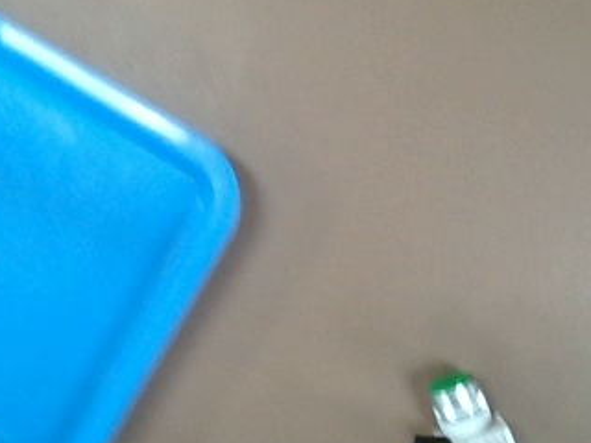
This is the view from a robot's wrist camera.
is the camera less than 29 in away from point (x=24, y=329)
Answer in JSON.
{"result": true}
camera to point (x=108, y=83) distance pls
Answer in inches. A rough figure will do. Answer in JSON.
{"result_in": 15}
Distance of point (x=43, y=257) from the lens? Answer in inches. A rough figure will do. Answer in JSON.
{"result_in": 16}
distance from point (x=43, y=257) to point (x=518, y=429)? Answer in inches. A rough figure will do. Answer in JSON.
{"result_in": 11}
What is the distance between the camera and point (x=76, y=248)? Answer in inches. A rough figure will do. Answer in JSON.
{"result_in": 16}
